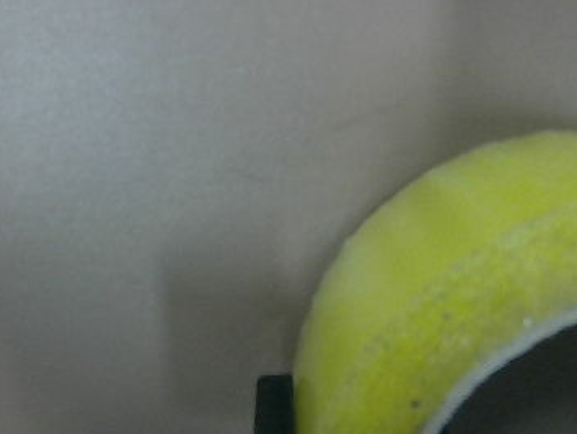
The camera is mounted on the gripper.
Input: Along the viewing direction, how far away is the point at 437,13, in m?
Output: 0.153 metres
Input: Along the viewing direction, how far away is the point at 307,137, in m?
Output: 0.158 metres
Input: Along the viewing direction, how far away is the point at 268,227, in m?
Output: 0.164 metres
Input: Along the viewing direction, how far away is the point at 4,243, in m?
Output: 0.164 metres
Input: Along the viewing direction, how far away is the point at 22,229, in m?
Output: 0.163 metres
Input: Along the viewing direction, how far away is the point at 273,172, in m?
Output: 0.160 metres
